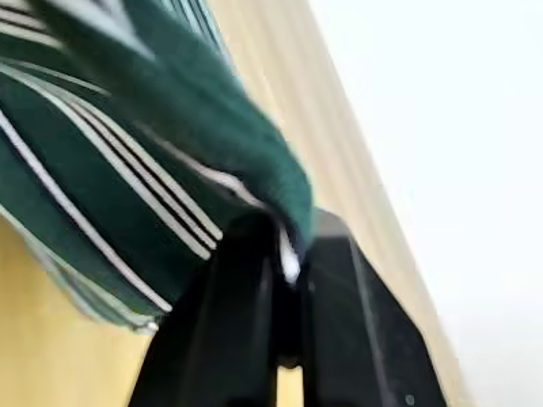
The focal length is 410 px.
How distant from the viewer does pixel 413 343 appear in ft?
0.206

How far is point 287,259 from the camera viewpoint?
2.75 inches

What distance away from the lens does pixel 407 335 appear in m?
0.063

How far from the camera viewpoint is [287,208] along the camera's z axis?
0.073 meters
